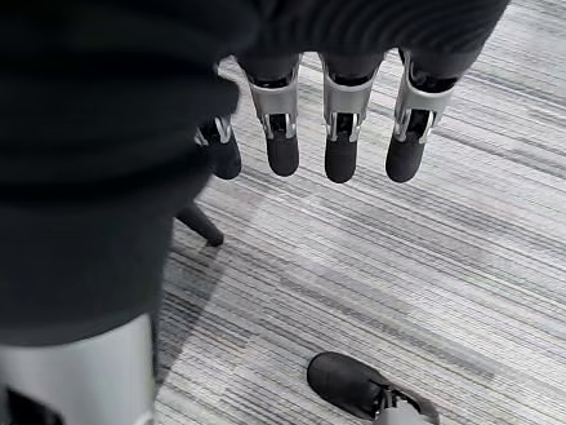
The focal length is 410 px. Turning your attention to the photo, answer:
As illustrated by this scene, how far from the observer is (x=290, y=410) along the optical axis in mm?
528

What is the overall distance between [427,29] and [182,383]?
1.922ft

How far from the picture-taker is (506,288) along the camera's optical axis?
0.549 meters

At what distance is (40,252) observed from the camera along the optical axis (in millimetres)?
66

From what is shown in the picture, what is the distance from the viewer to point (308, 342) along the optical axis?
0.560 m

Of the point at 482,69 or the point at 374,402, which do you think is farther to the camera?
the point at 482,69

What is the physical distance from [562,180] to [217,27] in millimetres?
683

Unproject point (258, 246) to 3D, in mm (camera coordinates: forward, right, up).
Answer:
(630, -37, -52)

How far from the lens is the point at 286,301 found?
1.930ft

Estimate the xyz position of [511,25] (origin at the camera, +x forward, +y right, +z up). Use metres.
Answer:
(0.711, 0.387, 0.313)

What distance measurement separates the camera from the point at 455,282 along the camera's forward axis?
56.1 centimetres

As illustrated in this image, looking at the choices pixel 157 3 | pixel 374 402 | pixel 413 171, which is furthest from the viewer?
pixel 374 402

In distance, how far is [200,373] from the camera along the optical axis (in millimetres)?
567

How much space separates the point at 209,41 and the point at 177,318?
0.588 metres

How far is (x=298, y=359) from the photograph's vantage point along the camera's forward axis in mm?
553

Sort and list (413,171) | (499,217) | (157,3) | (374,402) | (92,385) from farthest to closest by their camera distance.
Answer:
1. (499,217)
2. (374,402)
3. (413,171)
4. (92,385)
5. (157,3)

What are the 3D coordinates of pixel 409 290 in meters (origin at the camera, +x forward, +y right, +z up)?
(0.567, 0.183, -0.111)

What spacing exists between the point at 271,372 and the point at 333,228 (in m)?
0.234

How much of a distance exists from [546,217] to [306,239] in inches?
13.99

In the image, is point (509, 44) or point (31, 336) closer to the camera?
point (31, 336)

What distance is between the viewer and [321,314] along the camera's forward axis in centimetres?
57.3

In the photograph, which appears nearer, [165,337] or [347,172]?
[347,172]
